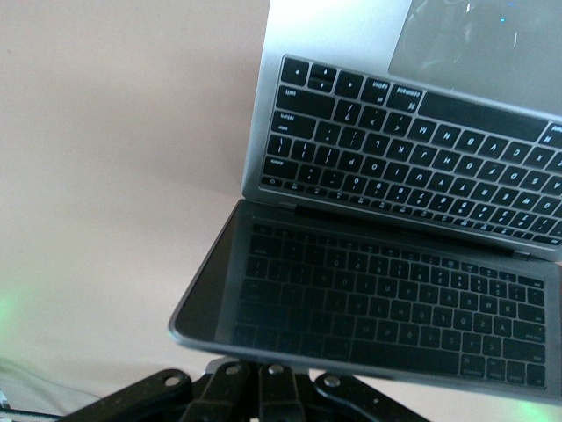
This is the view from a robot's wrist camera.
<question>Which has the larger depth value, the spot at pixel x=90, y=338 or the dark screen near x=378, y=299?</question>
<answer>spot at pixel x=90, y=338</answer>
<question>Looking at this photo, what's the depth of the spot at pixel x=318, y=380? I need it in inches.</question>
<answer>4.4</answer>
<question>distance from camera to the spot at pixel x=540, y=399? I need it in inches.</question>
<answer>6.7</answer>
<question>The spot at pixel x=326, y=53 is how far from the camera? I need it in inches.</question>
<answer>8.7</answer>
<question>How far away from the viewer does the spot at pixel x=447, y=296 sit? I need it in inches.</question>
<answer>8.9</answer>
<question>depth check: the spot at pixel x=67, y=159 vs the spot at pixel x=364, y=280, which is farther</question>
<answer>spot at pixel x=67, y=159</answer>
